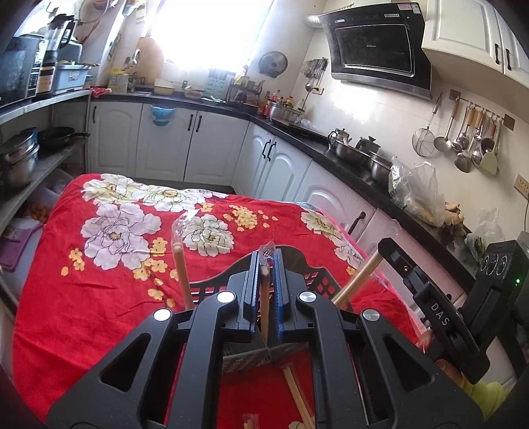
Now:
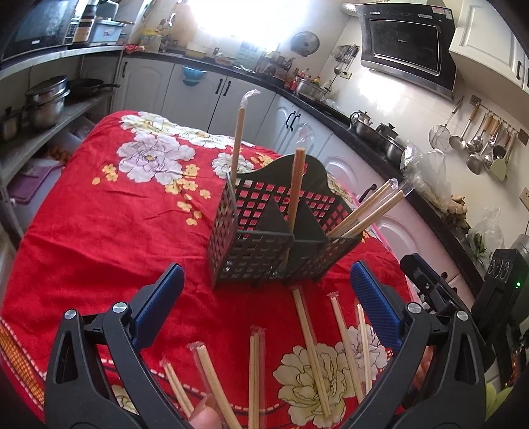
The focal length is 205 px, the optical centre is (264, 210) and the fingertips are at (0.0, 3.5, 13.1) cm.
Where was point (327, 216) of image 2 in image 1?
[312, 289]
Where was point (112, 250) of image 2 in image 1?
[93, 355]
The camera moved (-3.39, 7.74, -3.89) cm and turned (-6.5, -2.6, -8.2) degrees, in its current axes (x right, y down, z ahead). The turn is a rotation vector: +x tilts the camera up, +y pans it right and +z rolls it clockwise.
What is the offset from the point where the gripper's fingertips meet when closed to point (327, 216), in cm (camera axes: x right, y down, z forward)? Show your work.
In image 1: (312, 289)
Lens distortion: too large to triangulate
Depth ≈ 30.1 cm
Right of the camera ≈ 9.7 cm
Down from the camera ≈ 0.9 cm
From the fingertips = (right, down, depth) − fingertips = (9.7, 0.9, 30.1) − (0.0, 3.5, 13.1) = (9.7, -2.6, 17.0) cm
Is that point where the fingertips would close? no
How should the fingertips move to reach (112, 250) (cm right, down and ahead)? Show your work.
In image 1: (93, 355)
Lens distortion: too large to triangulate
Depth ≈ 19.2 cm
Right of the camera ≈ -18.3 cm
Down from the camera ≈ 4.8 cm
From the fingertips = (right, down, depth) − fingertips = (-18.3, 4.8, 19.2) − (0.0, 3.5, 13.1) = (-18.3, 1.3, 6.1) cm
Is that point where the fingertips would close? no
